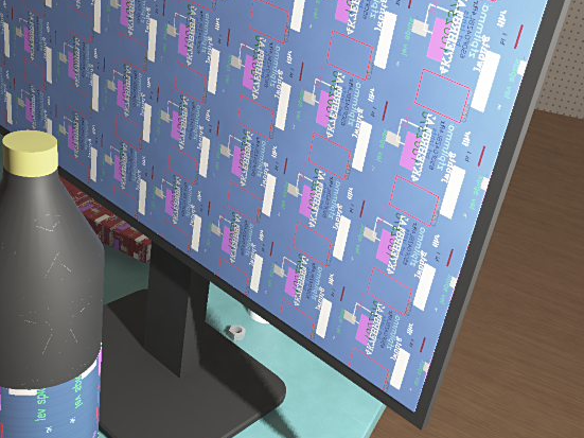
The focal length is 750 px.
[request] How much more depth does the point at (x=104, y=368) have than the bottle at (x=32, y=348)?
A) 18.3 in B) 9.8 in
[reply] B
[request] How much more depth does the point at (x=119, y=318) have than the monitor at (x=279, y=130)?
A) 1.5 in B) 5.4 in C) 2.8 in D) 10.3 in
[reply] D
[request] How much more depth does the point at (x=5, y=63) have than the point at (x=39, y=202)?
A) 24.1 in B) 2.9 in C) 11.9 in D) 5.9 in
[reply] C
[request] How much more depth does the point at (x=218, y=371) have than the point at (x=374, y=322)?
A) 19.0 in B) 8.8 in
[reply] B
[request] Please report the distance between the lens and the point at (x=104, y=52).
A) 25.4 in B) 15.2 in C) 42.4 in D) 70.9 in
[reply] A
